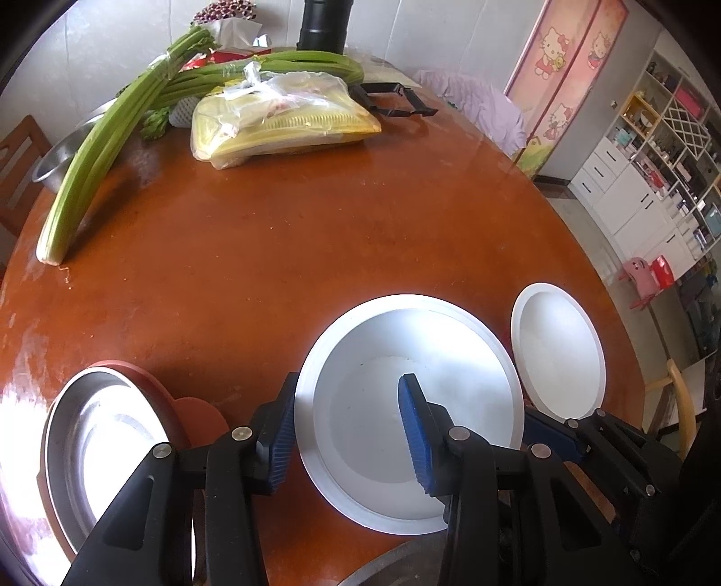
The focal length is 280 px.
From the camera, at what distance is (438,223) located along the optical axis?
26.0 centimetres

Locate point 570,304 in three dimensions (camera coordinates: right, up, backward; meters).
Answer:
(0.172, 0.004, -0.174)

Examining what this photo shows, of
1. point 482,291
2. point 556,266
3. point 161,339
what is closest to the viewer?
point 161,339

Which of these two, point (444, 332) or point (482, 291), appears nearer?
point (444, 332)

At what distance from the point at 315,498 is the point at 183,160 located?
14.34 inches

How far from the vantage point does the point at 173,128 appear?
0.290 meters

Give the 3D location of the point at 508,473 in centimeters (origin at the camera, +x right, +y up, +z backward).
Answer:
(4.5, -4.8, -6.2)

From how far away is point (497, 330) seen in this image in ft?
0.700

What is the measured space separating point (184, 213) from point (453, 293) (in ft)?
0.838

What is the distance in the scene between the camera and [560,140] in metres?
1.467

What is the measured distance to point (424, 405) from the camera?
95 millimetres

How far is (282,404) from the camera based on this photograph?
0.312ft

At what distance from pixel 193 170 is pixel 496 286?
342mm

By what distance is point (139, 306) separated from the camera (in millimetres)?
170

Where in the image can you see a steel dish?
[102, 446]

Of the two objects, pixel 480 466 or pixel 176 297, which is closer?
pixel 480 466

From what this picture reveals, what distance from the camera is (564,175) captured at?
6.396 feet

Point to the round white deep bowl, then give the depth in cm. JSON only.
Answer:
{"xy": [360, 421], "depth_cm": 12.9}

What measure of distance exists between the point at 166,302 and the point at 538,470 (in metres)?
0.235
